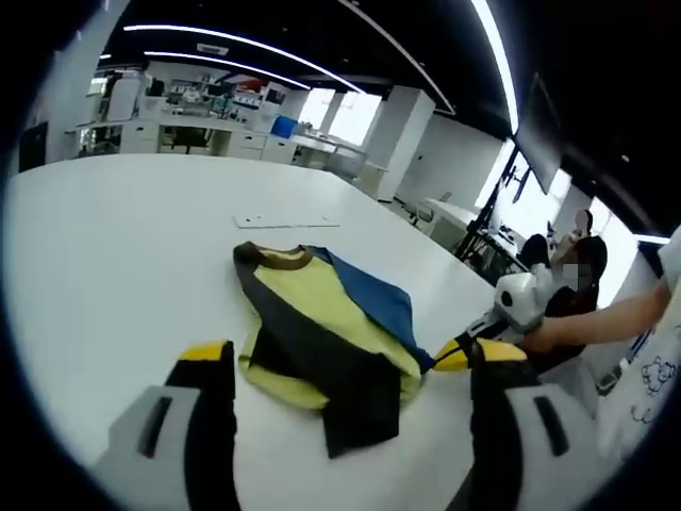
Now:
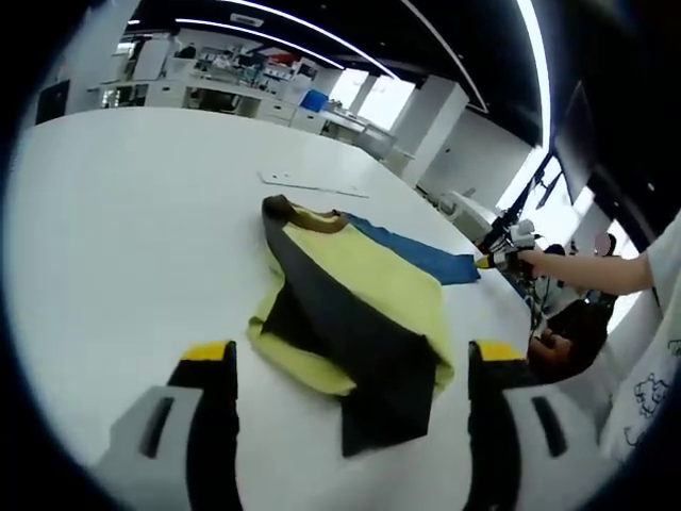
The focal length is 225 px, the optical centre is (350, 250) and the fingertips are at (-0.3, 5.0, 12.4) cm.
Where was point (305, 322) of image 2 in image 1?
[283, 352]
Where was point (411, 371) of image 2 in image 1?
[376, 383]
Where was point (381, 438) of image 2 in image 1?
[360, 440]
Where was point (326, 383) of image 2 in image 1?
[306, 400]
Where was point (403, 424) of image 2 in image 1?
[378, 427]
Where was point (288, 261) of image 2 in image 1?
[261, 302]
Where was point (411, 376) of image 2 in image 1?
[376, 387]
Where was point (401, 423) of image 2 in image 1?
[377, 426]
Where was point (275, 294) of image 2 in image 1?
[256, 332]
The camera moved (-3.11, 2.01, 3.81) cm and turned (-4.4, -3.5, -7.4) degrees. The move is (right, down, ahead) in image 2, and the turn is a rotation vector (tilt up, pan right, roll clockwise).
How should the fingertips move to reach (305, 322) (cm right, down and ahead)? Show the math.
Same point in image 1: (283, 352)
Lens distortion: too large to triangulate
Depth by eye: about 18.9 cm
Right of the camera: about -3.9 cm
Down from the camera: about 6.4 cm
From the fingertips = (right, down, depth) - fingertips = (-3.9, 6.4, 18.9) - (-0.3, 5.0, 12.4) = (-3.6, 1.4, 6.5) cm
If I closed now, would that point be between the fingertips? no
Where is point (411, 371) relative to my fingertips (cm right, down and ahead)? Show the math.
Same point in image 1: (376, 383)
Lens distortion: too large to triangulate
Depth by eye: about 17.0 cm
Right of the camera: about 5.3 cm
Down from the camera: about 10.5 cm
From the fingertips = (right, down, depth) - fingertips = (5.3, 10.5, 17.0) - (-0.3, 5.0, 12.4) = (5.6, 5.5, 4.6) cm
If I closed now, would that point be between the fingertips? no
